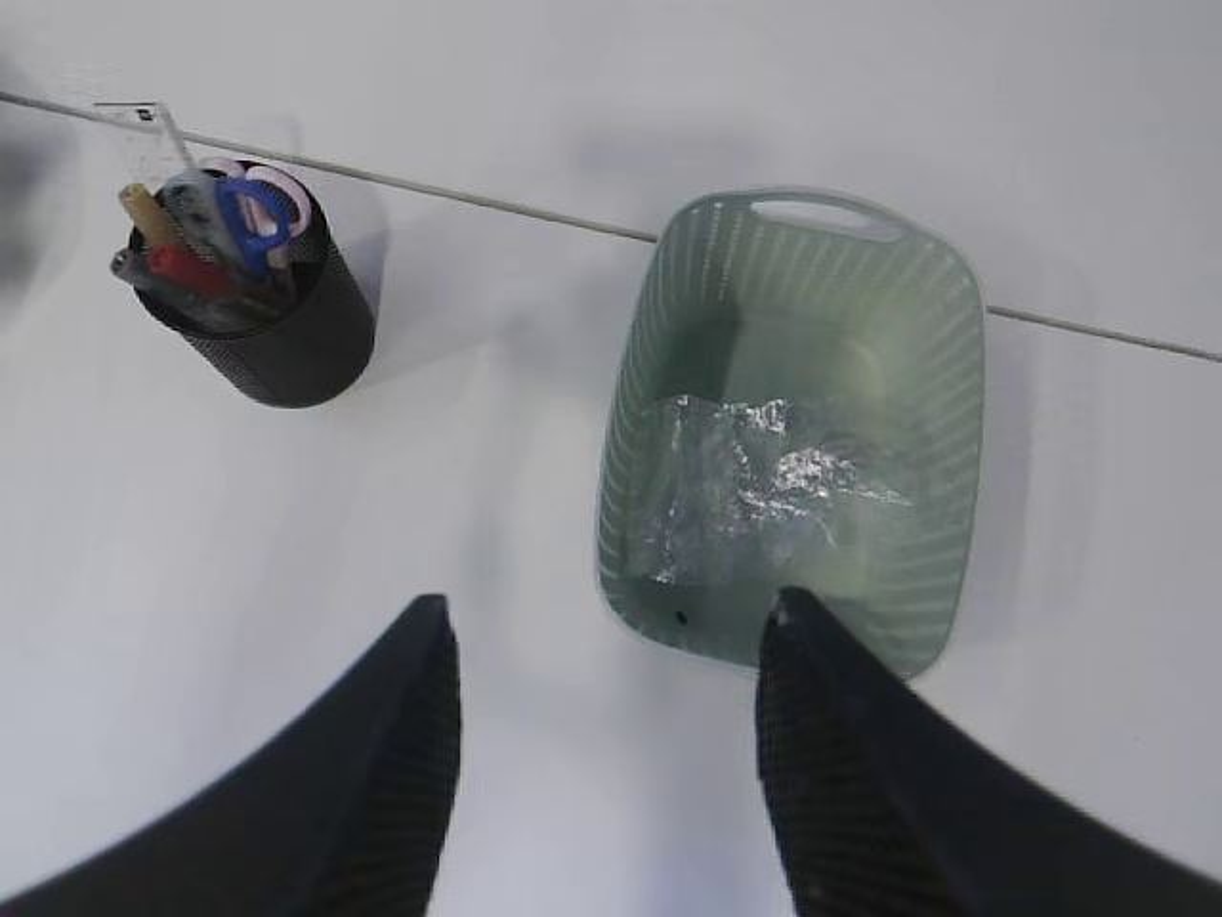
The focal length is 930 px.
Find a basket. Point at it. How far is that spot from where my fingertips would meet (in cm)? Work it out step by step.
Where the fingertips would meet: pixel (605, 618), depth ≈ 12.1 cm
Basket: pixel (791, 430), depth ≈ 44.4 cm
Ahead = object depth − fingertip depth = 44.4 − 12.1 = 32.3 cm
Right of the fingertips ≈ 8.5 cm
Down from the fingertips ≈ -2.1 cm
Distance = √(ahead² + right² + down²) = √(32.3² + 8.5² + (-2.1)²) = 33.5 cm
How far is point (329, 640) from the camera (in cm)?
45.0
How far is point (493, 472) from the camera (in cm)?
47.6
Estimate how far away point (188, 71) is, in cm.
53.7
